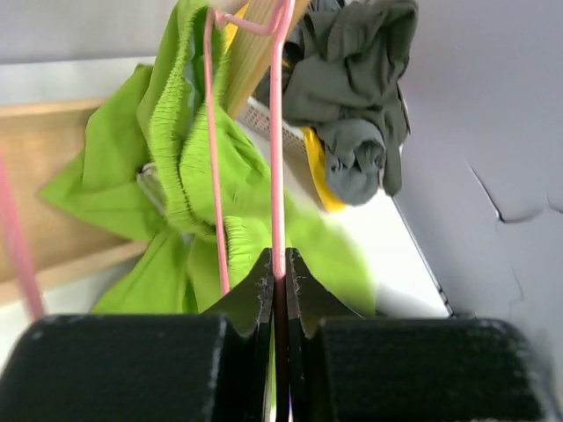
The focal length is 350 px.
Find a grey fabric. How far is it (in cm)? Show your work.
Position in the image: (354, 145)
Endpoints: (326, 166), (385, 156)
Apparent size = sqrt((385 - 326)^2 + (166 - 156)^2) = 60 px
Physical size: about 9.9 cm
Distance = focal length * physical size / apparent size = 350 * 9.9 / 60 = 57.8 cm
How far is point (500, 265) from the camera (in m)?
0.718
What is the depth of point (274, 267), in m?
0.116
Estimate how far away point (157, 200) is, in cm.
48.0
